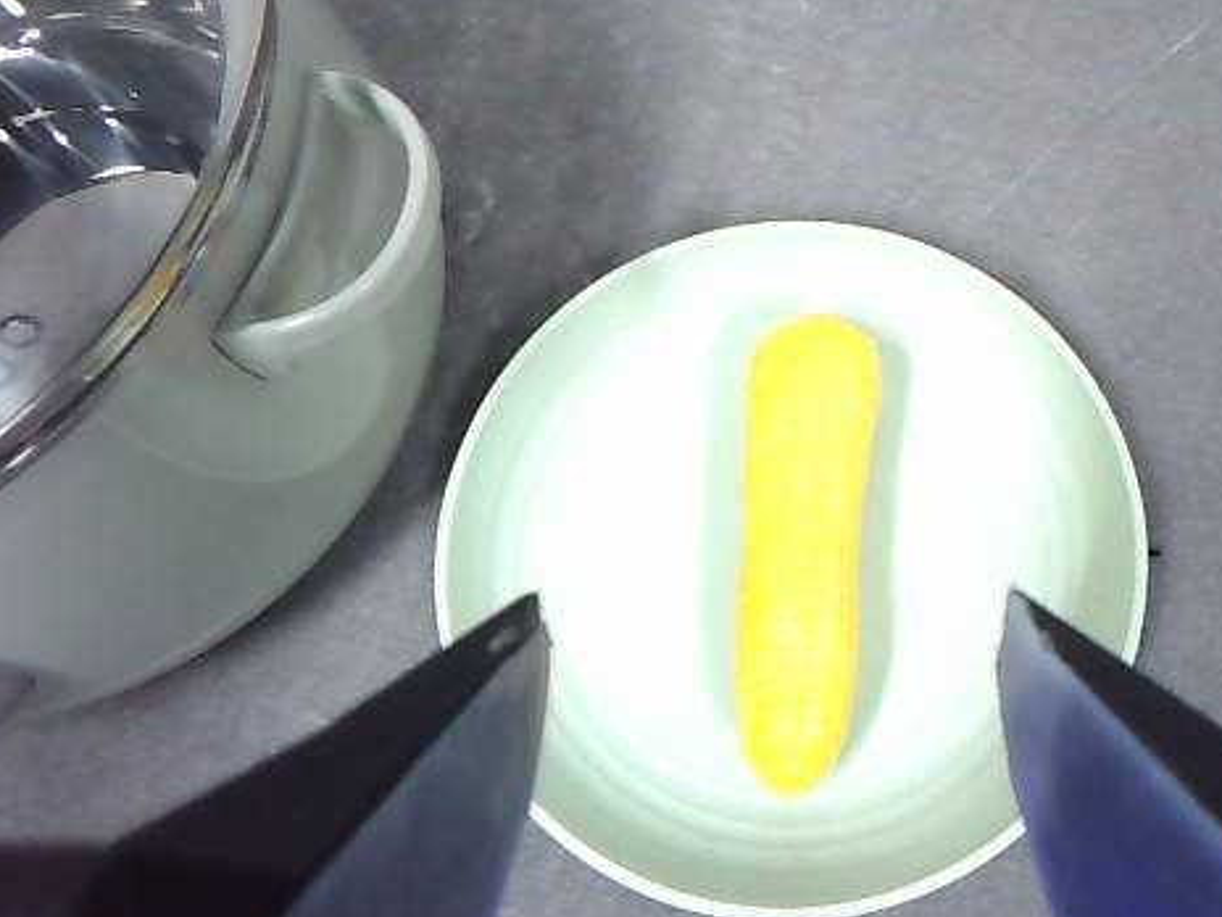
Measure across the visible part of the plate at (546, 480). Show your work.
Actual span: about 19.8 cm
Edges: (643, 255), (954, 877)
Apparent span = sqrt((954 - 643)^2 + (877 - 255)^2) = 695 px
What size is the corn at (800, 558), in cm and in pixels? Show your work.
Actual span: about 13.1 cm
Edges: (782, 794), (819, 318)
Apparent span = sqrt((819 - 782)^2 + (794 - 318)^2) = 477 px
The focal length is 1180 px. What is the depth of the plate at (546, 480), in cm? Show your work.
Depth = focal length * actual span / apparent span = 1180 * 19.8 / 695 = 33.6 cm
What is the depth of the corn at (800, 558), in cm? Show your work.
Depth = focal length * actual span / apparent span = 1180 * 13.1 / 477 = 32.4 cm
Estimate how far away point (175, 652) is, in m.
0.317
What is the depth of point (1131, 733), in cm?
9.7
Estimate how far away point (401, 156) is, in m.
0.291
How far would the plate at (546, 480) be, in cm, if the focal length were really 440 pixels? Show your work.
Depth = focal length * actual span / apparent span = 440 * 19.8 / 695 = 12.5 cm
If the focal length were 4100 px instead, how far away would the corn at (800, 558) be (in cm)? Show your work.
Depth = focal length * actual span / apparent span = 4100 * 13.1 / 477 = 112.6 cm
